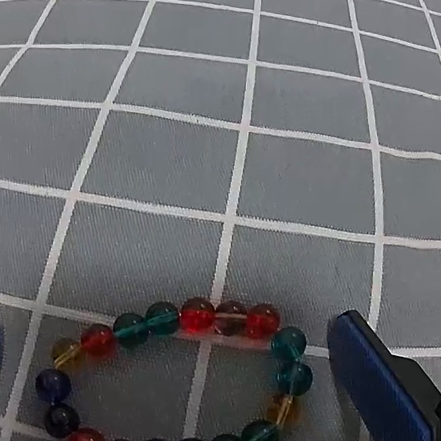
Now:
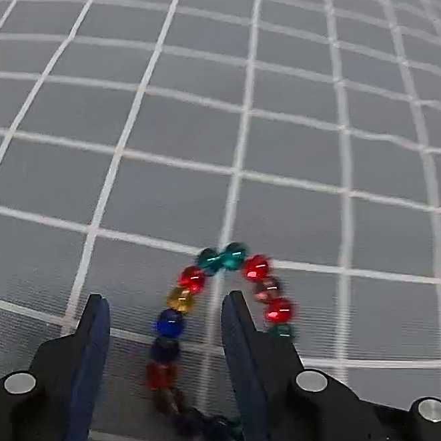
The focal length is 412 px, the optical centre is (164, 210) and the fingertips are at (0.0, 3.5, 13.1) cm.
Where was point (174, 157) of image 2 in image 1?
[146, 201]
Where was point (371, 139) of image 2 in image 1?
[408, 159]
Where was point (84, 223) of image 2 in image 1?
[28, 298]
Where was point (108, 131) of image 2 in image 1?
[61, 168]
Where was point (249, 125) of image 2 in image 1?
[248, 149]
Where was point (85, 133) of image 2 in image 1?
[33, 172]
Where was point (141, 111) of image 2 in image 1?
[105, 138]
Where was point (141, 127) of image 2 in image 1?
[103, 160]
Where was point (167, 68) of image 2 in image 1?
[143, 75]
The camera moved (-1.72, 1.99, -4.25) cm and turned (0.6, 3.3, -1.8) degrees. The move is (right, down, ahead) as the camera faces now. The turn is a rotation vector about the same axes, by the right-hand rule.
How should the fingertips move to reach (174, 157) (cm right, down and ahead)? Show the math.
In image 1: (146, 201)
Lens distortion: small
Corrected for the turn = (146, 201) rotated by (-0.6, -3.3, 1.8) degrees = (122, 204)
Shift in x = 122 − 174 = -52 px
Pixels from centre = 122 − 164 = -42 px
Depth = (focal length × move right − pixels from centre × move ahead) / shift = (412 × (-1.72) − (-42) × (-4.25)) / (-52) = (-708.64 − 178.5) / (-52) = -887.14 / (-52) = 17.1 cm
Right of the camera = (x − centre x) × depth / focal length = (174 − 164) × 17.1 / 412 = 0.4 cm
Down from the camera = (y − centre y) × depth / focal length = (157 − 210) × 17.1 / 412 = -2.2 cm
Offset = (right, down, depth) − fingertips = (0.4, -2.2, 17.1) − (0.0, 3.5, 13.1) = (0.4, -5.7, 4.0) cm
Between the fingers? no
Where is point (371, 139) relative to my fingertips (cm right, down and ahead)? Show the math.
In image 1: (408, 159)
Lens distortion: too large to triangulate
Depth ≈ 18.1 cm
Right of the camera ≈ 10.1 cm
Down from the camera ≈ -3.5 cm
Offset = (right, down, depth) − fingertips = (10.1, -3.5, 18.1) − (0.0, 3.5, 13.1) = (10.1, -7.0, 5.0) cm
Between the fingers? no
